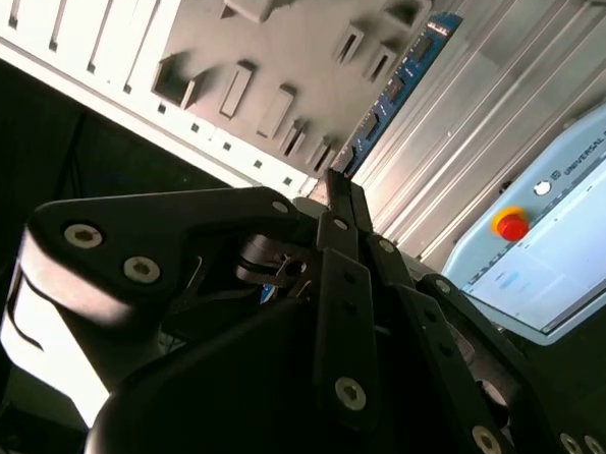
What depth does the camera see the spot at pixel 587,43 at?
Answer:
380 mm
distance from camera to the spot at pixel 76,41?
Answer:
410 mm
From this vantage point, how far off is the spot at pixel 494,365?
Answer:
105 mm
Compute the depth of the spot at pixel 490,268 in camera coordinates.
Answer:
478 mm
